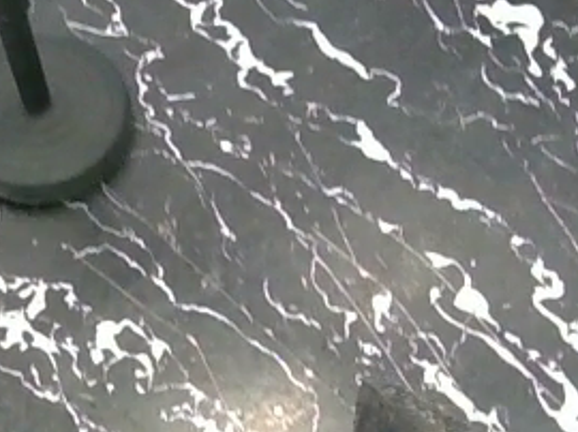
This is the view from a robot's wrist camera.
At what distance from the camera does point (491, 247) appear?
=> About 19.4 inches.
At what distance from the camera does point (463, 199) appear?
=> About 19.9 inches.
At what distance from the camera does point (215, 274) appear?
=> About 18.8 inches.
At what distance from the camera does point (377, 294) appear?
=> About 18.8 inches.
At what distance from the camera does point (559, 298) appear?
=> About 19.0 inches.
